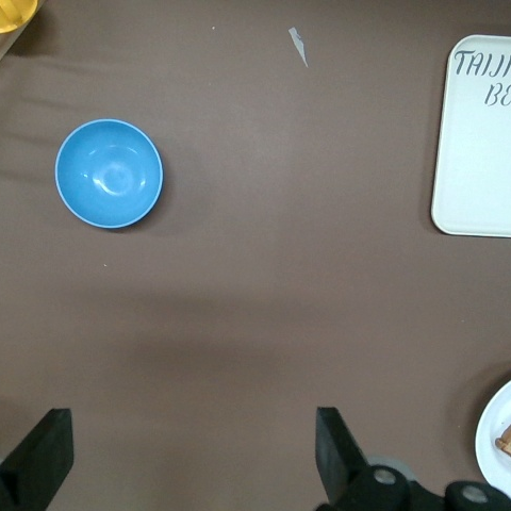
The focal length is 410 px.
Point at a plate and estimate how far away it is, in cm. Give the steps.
Position in the image: (496, 186)
Edge pixels: (494, 235), (503, 37)
Apparent size = √((503 - 494)² + (235 - 37)²) = 198 px
Physical size ≈ 26.1 cm
Depth = focal length · physical size / apparent size = 410 · 26.1 / 198 = 54.0 cm
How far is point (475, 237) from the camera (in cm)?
57.9
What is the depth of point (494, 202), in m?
0.57
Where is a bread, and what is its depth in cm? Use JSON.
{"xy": [510, 442], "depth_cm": 58.1}
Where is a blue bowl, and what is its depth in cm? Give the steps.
Position in the image: (108, 164)
Edge pixels: (109, 119), (109, 227)
Apparent size = 227 - 119 = 108 px
Physical size ≈ 13.5 cm
Depth = focal length · physical size / apparent size = 410 · 13.5 / 108 = 51.2 cm
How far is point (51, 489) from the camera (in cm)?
13.3
